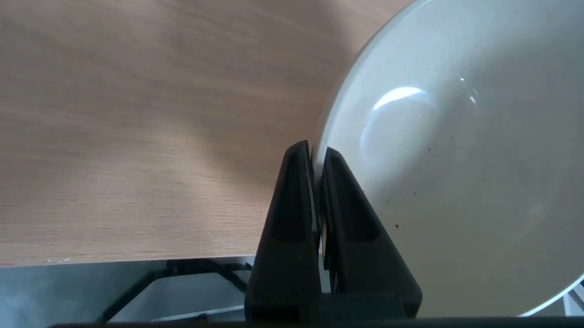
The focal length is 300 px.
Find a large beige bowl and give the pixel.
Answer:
(456,155)

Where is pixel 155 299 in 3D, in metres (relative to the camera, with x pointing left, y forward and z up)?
(0.373, 0.812, -0.368)

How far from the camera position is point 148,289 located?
82.4 cm

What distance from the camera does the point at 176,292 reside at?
84.5cm

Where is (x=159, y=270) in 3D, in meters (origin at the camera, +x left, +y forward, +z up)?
(0.379, 0.850, -0.300)

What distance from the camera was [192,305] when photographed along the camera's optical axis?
0.837 metres

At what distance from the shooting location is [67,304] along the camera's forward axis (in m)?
0.739

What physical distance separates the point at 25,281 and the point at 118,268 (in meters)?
0.190

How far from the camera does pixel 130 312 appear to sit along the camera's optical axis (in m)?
0.771

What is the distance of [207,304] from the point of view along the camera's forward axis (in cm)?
85.5

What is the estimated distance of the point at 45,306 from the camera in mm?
715

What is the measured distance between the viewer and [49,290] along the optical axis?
2.358 feet
